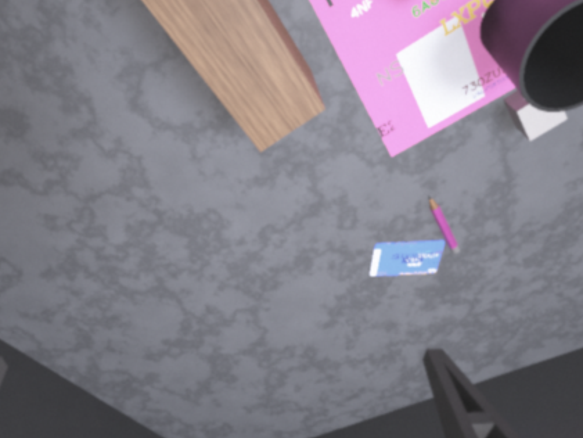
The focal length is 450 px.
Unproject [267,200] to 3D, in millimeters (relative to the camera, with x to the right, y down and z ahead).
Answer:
(-27, -20, 502)

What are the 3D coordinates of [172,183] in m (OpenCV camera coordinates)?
(-0.129, -0.037, 0.478)

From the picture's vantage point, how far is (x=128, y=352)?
636mm

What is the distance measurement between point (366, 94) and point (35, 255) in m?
0.42

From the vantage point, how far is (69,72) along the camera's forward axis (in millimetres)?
403

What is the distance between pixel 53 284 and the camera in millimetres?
545

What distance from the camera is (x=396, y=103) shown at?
0.45 m

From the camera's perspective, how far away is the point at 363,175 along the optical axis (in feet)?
1.63

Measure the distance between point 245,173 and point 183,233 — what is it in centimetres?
10.8

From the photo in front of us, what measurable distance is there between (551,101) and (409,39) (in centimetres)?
12.8

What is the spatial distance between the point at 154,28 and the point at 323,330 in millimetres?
443

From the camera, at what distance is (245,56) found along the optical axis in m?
0.32

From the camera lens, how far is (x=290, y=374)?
0.70 meters

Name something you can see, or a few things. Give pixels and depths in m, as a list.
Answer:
- block (219, 24): 0.310 m
- cup (565, 47): 0.392 m
- card (406, 258): 0.572 m
- pencil (443, 226): 0.536 m

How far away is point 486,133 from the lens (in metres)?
0.48
